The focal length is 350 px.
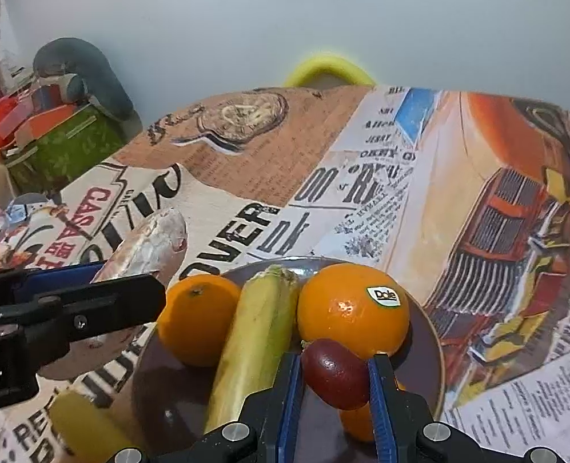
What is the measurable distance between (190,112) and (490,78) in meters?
1.00

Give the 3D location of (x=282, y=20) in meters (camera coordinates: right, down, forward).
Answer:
(-0.032, -0.745, 1.084)

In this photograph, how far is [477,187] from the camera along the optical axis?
289 mm

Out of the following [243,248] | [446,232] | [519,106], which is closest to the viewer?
[446,232]

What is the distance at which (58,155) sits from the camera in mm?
1221

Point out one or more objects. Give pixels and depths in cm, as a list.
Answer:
- small dark-red fruit (336, 373): 10.5 cm
- corn cob (259, 342): 17.4 cm

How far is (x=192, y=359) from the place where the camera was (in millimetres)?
209

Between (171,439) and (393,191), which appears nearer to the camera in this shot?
(171,439)

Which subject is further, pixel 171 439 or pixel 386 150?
pixel 386 150

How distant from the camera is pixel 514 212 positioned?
0.861 feet

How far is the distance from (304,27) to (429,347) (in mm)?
1185

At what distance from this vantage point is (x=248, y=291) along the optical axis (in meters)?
0.20

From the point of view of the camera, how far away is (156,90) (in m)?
1.39

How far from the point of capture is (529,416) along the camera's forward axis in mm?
142

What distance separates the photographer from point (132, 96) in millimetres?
1431

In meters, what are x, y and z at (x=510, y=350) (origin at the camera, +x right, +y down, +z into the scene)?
(0.141, 0.072, 0.179)

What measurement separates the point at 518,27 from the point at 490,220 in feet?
3.38

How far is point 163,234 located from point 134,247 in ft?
0.05
